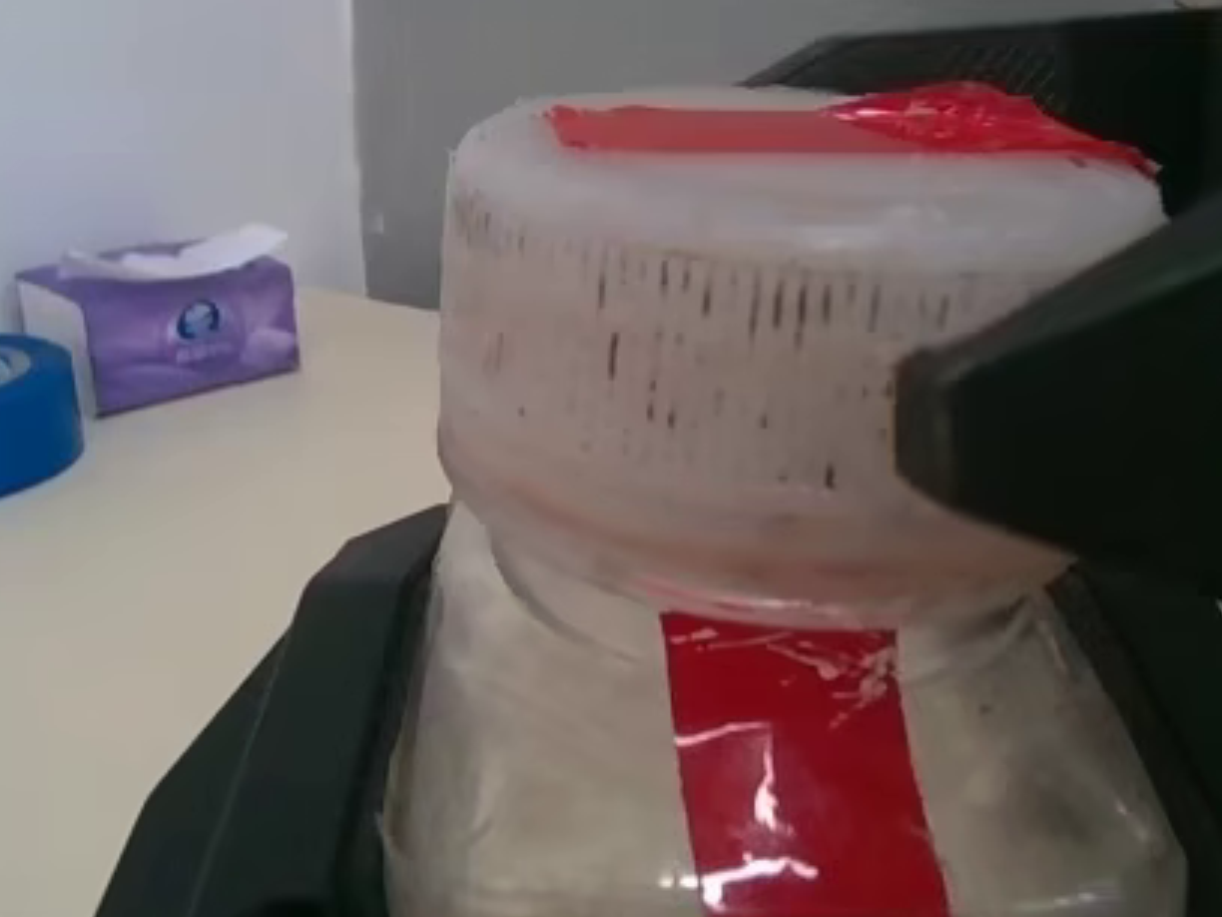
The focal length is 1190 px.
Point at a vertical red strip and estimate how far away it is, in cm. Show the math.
Location: (819, 879)
Edges: (701, 889), (939, 868)
Size in the image = sqrt((939 - 701)^2 + (889 - 868)^2) = 239 px
Actual size ≈ 1.2 cm
Depth = focal length * actual size / size in the image = 1190 * 1.2 / 239 = 6.0 cm
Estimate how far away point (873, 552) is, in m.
0.06
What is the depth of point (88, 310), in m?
0.63
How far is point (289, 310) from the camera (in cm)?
69.6
